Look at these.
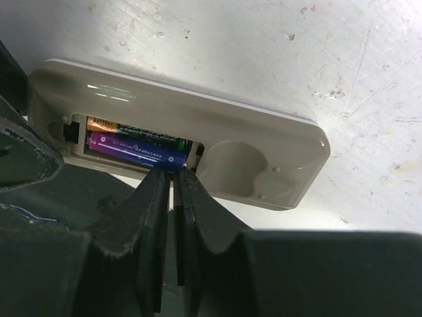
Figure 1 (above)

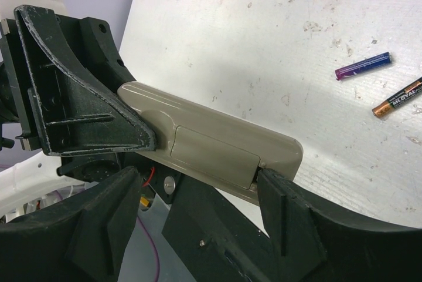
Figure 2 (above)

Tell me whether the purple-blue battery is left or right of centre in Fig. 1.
Left

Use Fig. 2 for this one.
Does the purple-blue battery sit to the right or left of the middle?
Right

